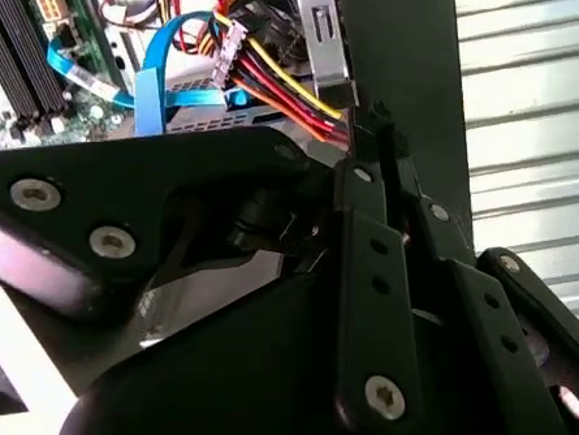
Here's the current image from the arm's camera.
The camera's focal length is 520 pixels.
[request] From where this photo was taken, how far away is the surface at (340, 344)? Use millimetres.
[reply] Around 71 millimetres.
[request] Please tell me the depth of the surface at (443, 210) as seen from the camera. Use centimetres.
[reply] Around 12.7 centimetres.
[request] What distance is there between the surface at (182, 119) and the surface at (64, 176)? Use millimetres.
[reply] Around 196 millimetres.
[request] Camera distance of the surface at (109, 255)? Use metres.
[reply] Around 0.072 metres.
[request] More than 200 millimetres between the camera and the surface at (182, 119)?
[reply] Yes.
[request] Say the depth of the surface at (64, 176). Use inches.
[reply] Around 3.1 inches.
